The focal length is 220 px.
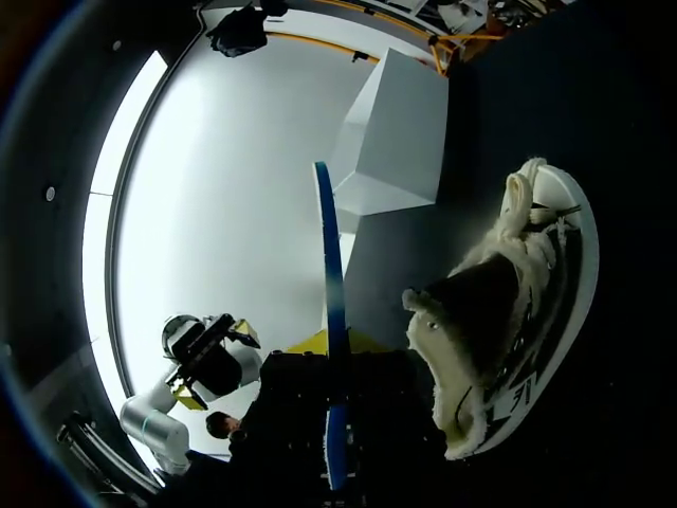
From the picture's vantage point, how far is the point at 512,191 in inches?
4.20

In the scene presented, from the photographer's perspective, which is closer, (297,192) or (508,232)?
(508,232)

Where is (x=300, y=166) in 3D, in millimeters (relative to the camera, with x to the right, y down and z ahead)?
(-258, -563, 1397)

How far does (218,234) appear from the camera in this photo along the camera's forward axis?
4.398ft

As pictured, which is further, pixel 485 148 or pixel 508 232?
pixel 485 148

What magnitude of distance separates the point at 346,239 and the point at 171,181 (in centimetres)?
134.3

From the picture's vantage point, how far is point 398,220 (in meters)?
0.44

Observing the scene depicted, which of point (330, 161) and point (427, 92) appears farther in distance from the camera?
point (330, 161)

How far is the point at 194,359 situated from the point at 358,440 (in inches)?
10.79

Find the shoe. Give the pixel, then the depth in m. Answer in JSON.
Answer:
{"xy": [496, 316], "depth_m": 0.088}

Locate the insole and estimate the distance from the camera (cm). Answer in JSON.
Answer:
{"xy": [330, 274], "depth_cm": 9.8}

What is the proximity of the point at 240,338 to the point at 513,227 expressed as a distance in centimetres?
26.7

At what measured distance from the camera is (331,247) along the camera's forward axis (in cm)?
10.3

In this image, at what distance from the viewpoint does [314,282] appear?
4.933 feet

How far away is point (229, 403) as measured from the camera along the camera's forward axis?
1.28 meters

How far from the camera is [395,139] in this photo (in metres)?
0.30

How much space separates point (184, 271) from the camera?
131.4cm

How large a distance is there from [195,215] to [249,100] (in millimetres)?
915

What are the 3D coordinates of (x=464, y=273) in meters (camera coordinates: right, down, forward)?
(0.071, 0.012, 0.112)
